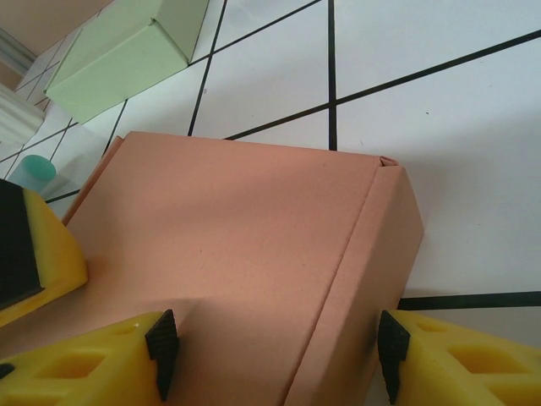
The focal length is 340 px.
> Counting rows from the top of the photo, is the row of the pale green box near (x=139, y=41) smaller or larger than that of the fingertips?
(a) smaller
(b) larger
a
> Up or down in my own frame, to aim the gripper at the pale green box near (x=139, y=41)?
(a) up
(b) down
a
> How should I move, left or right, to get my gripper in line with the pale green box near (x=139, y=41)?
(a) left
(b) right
a
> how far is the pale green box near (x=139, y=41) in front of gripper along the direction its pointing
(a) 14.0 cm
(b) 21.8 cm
b
